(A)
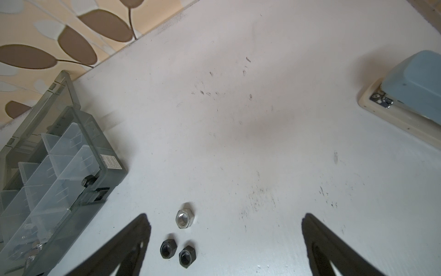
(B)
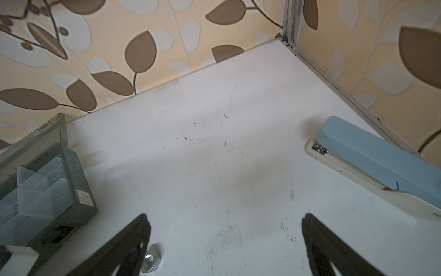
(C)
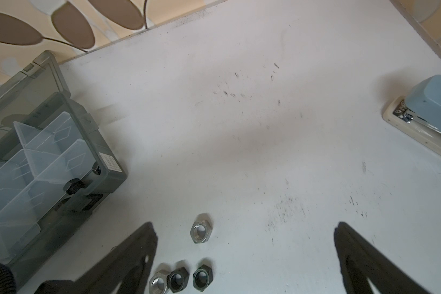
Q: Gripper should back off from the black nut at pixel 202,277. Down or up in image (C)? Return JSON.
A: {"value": "up"}
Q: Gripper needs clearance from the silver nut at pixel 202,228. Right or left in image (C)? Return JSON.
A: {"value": "right"}
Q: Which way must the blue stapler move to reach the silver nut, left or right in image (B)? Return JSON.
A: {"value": "left"}
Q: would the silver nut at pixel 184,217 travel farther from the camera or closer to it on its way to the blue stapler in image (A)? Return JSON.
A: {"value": "closer"}
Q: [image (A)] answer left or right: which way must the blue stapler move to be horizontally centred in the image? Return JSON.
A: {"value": "left"}
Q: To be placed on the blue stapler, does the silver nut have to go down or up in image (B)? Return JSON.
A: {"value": "up"}
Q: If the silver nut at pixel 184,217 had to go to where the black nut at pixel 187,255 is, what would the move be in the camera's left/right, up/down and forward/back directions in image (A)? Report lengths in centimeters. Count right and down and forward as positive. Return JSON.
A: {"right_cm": 0.8, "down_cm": 4.5, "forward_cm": -1.6}
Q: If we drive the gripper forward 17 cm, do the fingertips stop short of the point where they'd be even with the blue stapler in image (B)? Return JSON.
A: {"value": false}
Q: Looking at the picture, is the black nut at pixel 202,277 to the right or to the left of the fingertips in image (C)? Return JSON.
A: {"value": "left"}
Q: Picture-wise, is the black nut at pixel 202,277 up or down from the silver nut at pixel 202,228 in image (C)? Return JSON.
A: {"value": "down"}
